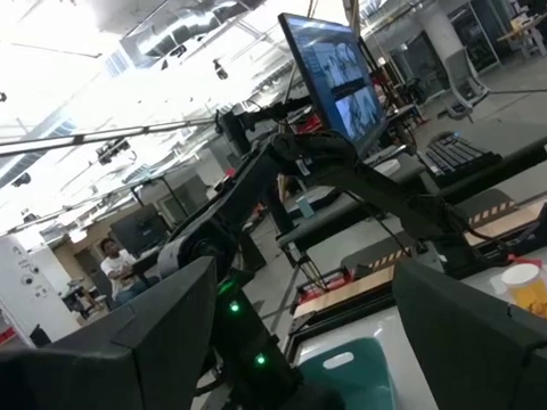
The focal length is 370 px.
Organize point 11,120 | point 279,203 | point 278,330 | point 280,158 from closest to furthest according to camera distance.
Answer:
point 280,158, point 279,203, point 278,330, point 11,120

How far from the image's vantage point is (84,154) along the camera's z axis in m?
4.66

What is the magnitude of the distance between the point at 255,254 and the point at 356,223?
366.8cm

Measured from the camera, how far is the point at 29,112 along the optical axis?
12.904ft

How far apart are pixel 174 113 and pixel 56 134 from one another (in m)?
1.41

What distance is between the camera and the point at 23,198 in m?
4.48

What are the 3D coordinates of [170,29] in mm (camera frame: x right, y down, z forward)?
(-1089, -1858, 3893)

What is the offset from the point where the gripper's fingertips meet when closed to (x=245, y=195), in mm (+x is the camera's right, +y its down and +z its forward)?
(-41, -31, 304)

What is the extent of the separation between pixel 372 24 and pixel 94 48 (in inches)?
118.96

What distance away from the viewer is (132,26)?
3.83 meters

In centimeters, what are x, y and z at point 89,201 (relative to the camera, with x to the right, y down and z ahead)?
(-231.1, -5.0, 461.6)

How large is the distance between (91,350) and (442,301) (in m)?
0.07

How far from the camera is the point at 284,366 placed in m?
0.38

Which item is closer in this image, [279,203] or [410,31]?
[279,203]

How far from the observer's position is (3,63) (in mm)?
3330

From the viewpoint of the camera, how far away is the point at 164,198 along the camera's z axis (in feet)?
15.67

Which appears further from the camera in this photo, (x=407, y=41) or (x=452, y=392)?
(x=407, y=41)

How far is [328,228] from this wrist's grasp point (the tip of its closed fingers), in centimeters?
91.9

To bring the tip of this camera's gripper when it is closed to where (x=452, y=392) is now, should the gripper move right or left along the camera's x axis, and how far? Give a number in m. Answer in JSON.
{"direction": "right", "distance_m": 0.028}

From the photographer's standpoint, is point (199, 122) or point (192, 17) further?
point (199, 122)

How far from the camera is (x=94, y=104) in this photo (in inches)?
167.48

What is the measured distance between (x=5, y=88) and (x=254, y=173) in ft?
13.74

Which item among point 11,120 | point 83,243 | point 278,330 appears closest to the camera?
point 278,330

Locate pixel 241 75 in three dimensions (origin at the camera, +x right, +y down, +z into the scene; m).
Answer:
(-0.418, -1.660, 4.753)

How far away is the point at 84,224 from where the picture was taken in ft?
15.14

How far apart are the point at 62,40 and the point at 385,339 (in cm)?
398.2

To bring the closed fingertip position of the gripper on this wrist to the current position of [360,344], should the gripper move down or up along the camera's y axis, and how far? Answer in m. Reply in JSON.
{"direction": "down", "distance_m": 0.176}
